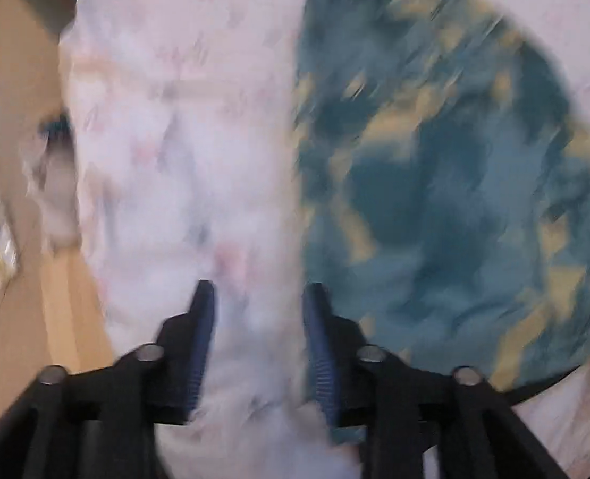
Estimate the real-world distance between the spot at pixel <143, 136> and the white bedsheet seen at <182, 122>. Answer in a sentence.

My estimate is 3.2 cm.

For the spot at pixel <140, 251> and the spot at pixel <279, 438>, which is farther from the camera? Tell me briefly.

The spot at pixel <140, 251>.

How far back from the lens is the white bedsheet seen at <182, 122>? Tell me briefly.

Somewhere near 22.9 cm.

depth of the spot at pixel <502, 164>
Tell me briefly.

20.1 cm.

What's the range from the camera to the spot at pixel <74, 257>? Tell me briefly.

About 57.9 cm from the camera.

How far is the spot at pixel <279, 438> from the spot at pixel <74, 257>? Answer in a sentence.

It comes to 61.9 cm.

please estimate depth for the spot at pixel <335, 67>
Tell me briefly.

Depth: 22.1 cm.

